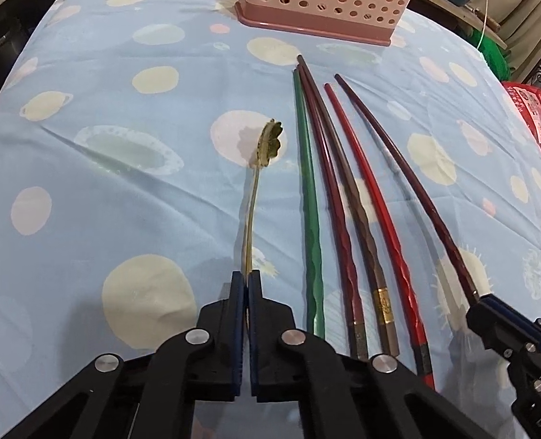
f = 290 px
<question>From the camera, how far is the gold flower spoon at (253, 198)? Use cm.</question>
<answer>approx. 16.2 cm</answer>
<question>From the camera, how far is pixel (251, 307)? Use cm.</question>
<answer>approx. 10.0 cm</answer>
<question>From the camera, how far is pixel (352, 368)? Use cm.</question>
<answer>approx. 7.5 cm</answer>
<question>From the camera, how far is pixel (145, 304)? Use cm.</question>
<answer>approx. 12.6 cm</answer>
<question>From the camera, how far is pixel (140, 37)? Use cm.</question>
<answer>approx. 20.7 cm</answer>
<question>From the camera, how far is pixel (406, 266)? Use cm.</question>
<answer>approx. 16.3 cm</answer>
